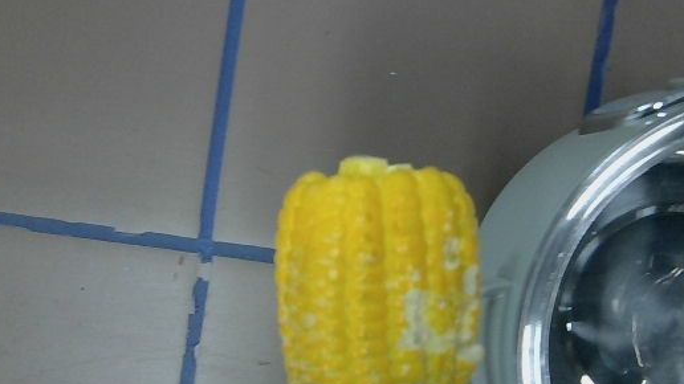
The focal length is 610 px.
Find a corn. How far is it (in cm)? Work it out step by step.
Pixel: (378, 269)
Edges: (284, 354), (480, 350)
Size in the image = sqrt((480 - 284)**2 + (354 - 350)**2) = 196 px
True size ~ 4.9 cm
Distance = focal length * true size / size in the image = 610 * 4.9 / 196 = 15.2 cm
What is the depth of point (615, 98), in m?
0.397
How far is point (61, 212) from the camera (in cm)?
40.9
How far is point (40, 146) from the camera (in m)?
0.408
